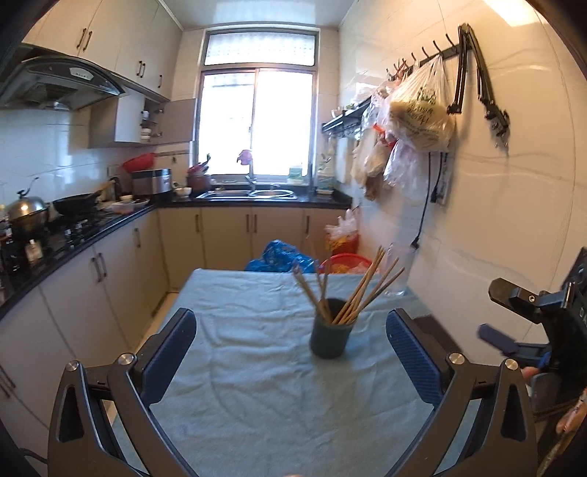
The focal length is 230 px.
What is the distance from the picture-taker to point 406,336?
86 millimetres

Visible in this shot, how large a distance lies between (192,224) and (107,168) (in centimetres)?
93.7

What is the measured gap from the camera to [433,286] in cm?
69.5

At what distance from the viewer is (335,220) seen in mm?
1612

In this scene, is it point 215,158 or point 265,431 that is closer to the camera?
point 265,431

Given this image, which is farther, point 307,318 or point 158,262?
point 158,262

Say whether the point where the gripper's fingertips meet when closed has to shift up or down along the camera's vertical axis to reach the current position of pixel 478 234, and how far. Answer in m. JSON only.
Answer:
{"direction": "up", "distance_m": 0.064}

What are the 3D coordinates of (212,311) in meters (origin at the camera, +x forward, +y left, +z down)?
(0.513, 0.193, 0.163)

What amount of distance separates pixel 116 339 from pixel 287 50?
272.9cm

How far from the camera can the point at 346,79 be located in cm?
148.5

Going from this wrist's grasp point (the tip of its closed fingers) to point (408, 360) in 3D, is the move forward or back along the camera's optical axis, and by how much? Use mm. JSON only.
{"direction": "back", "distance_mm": 49}

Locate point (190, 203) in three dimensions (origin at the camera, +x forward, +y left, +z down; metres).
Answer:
(1.471, 0.720, -0.293)

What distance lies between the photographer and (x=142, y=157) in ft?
5.04

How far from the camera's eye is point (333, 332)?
373 millimetres

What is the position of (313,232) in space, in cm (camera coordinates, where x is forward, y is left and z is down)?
(162.5, -15.4, -9.2)

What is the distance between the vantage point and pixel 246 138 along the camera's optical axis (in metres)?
1.94

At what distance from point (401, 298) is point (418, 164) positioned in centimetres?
49.8

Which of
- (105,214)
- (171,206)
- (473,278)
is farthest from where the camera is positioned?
(171,206)

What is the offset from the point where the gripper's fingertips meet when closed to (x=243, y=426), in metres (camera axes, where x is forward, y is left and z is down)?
(0.121, 0.072, 0.238)

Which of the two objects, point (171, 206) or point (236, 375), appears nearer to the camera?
point (236, 375)

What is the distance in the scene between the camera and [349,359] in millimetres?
401

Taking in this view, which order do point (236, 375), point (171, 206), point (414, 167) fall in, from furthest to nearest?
1. point (171, 206)
2. point (414, 167)
3. point (236, 375)

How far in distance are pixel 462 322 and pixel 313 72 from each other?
2285mm

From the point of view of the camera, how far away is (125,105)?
3.394 feet

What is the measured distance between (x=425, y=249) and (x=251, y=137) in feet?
5.81

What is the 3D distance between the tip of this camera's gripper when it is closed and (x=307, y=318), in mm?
419

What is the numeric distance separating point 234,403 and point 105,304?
1.01 meters
